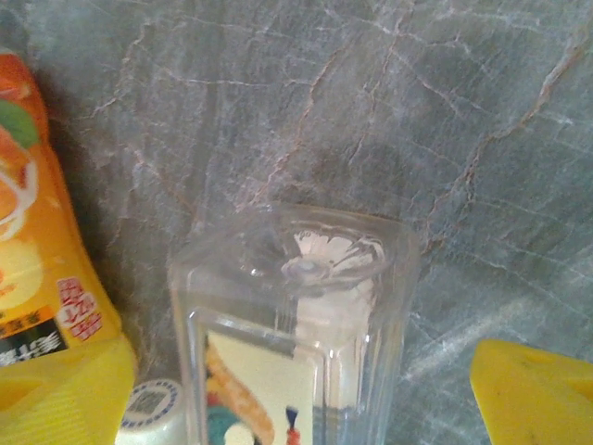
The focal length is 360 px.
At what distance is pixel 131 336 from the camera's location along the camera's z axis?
0.188 meters

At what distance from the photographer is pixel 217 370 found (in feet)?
0.268

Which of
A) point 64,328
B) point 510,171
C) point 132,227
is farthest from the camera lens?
point 132,227

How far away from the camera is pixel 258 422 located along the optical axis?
0.081 metres

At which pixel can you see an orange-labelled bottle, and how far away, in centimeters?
[38,231], 13.4 centimeters

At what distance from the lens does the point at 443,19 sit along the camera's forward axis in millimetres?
94

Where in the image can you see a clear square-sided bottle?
[296, 306]

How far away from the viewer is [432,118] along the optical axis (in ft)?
0.335

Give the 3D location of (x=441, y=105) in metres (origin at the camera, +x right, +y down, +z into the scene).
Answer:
(0.039, -0.032, 0.100)

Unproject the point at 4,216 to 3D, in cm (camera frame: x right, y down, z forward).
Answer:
(-10.2, -0.1, 12.4)

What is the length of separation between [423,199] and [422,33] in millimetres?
46

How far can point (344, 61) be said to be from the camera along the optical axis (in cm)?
10.6

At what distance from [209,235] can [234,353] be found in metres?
0.075

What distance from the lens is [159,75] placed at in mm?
131

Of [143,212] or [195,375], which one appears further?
[143,212]

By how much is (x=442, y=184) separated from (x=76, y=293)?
144 millimetres

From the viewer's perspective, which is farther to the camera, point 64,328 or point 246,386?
point 64,328

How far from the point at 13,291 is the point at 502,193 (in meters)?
0.165

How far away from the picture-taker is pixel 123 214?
0.161 metres
